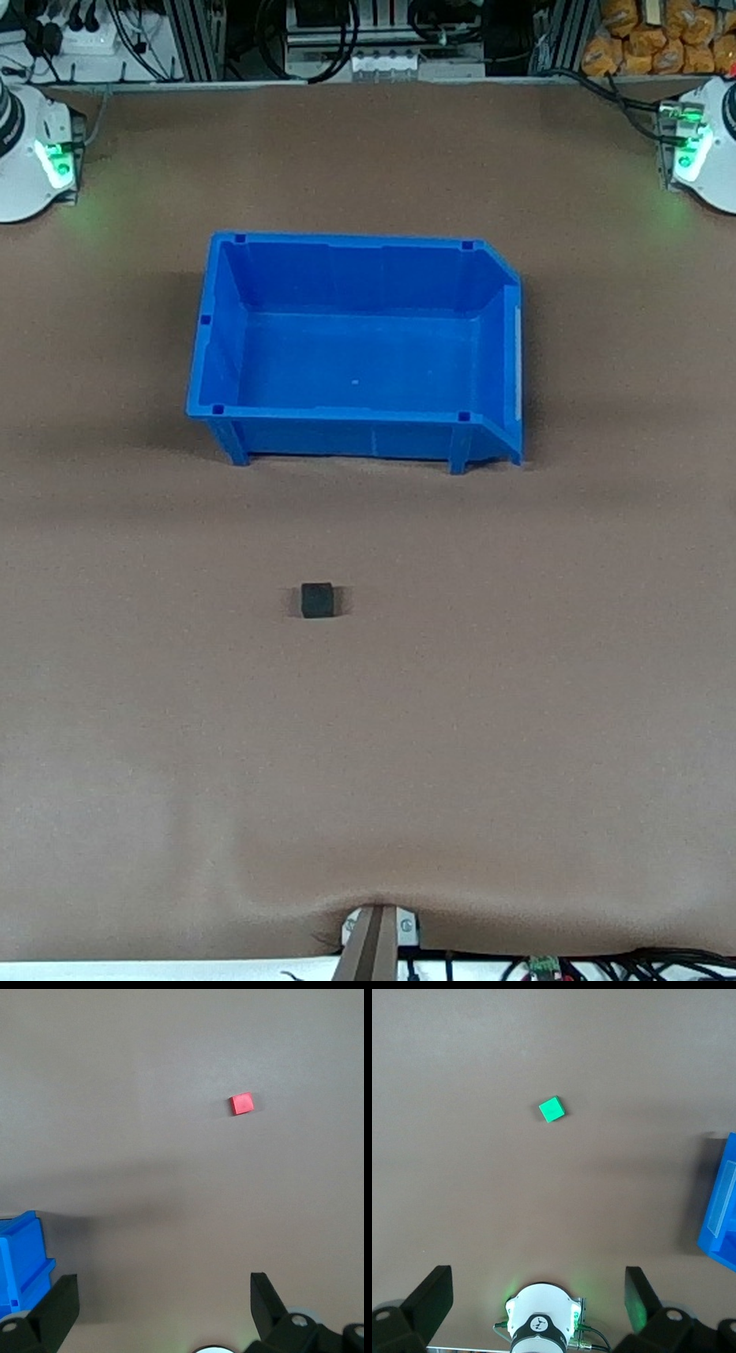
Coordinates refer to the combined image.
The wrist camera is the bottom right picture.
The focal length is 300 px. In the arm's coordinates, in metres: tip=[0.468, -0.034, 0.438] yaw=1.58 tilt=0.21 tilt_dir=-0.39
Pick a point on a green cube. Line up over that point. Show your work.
Green cube: at (551, 1109)
Spot straight below the gripper: (569, 1146)
Error right in the picture ≈ -0.031 m
Error up in the picture ≈ 0.072 m
Picture right, in the arm's axes = (cos(yaw), sin(yaw)) = (cos(1.58), sin(1.58)) = (-0.009, 1.000)
Picture up, in the arm's axes = (-sin(yaw), cos(yaw)) = (-1.000, -0.009)
Move = error right · picture right + error up · picture up = -0.031 · (-0.009, 1.000) + 0.072 · (-1.000, -0.009) = (-0.072, -0.032) m
Target = tip + move = (0.468, -0.034) + (-0.072, -0.032) = (0.396, -0.066) m
Length of the move = √((-0.072)² + (-0.032)²) = 0.079 m
Already lined up (within 0.02 m)? 0.079 ≥ 0.02, so no
